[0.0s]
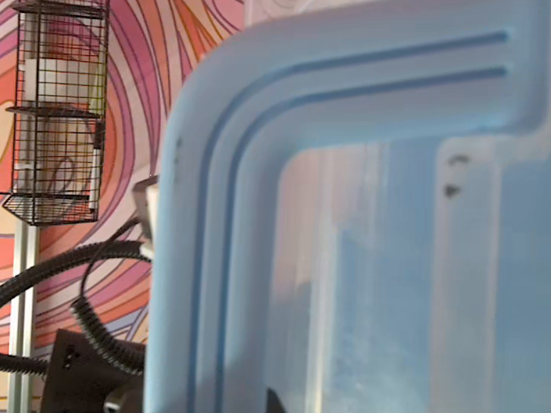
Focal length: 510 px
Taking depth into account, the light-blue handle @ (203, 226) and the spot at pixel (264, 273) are 0.011m apart.
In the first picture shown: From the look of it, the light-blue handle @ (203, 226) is 0.072m from the camera.
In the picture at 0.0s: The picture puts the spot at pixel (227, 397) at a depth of 0.076m.
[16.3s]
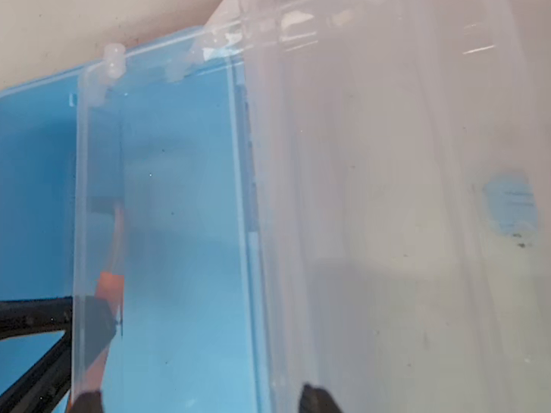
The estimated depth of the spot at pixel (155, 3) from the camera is 0.311m.
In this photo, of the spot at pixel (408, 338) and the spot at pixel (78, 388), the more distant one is the spot at pixel (408, 338).
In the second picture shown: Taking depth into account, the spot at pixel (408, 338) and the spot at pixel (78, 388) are 0.138m apart.
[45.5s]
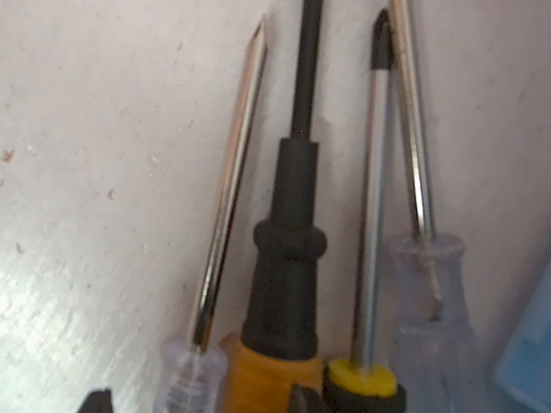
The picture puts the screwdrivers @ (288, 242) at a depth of 0.109m.
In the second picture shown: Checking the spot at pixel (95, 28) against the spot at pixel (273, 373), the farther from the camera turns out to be the spot at pixel (95, 28).
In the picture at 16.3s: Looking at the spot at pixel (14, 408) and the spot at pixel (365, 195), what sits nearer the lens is the spot at pixel (14, 408).
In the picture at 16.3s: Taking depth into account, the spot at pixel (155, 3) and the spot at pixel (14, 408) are 0.232m apart.
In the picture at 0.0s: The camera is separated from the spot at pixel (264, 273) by 0.075m.
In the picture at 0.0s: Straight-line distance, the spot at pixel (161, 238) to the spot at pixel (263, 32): 0.031m.
